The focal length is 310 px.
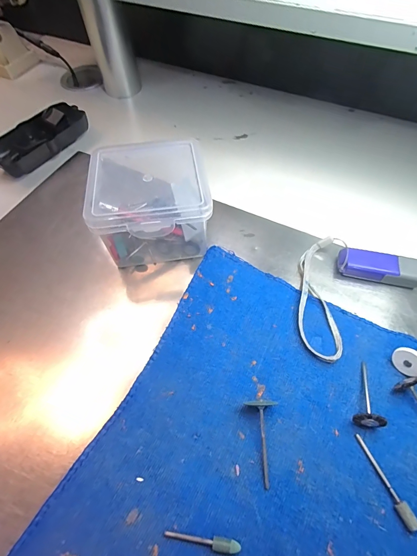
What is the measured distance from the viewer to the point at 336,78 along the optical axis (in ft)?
1.191

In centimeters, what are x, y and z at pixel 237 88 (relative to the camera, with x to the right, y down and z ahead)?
(3.9, -25.2, 40.7)

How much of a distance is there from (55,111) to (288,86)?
0.927ft

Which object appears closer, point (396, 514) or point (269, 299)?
point (396, 514)

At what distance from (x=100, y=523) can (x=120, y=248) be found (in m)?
0.183

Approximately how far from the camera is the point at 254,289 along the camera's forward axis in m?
0.246

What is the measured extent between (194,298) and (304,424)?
0.117 m

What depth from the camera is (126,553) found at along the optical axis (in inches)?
6.52

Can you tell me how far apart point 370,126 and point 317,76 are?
89mm

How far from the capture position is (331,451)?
186mm

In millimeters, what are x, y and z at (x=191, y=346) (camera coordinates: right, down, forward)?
(-12, 50, 224)

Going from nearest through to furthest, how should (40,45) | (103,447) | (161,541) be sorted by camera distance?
(161,541) → (103,447) → (40,45)

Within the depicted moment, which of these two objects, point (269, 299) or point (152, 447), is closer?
point (152, 447)

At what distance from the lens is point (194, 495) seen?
178 millimetres

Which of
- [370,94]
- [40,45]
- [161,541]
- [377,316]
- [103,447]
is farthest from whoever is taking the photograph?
[40,45]

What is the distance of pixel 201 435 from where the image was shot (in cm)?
19.3

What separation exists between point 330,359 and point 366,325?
0.145ft

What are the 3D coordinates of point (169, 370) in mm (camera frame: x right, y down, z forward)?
(-27, 65, 214)

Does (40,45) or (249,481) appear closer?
(249,481)

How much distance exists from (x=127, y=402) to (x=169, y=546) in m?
0.080

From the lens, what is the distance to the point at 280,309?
236 millimetres

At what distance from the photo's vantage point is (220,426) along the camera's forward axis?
195 mm

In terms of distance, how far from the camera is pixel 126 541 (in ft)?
0.552
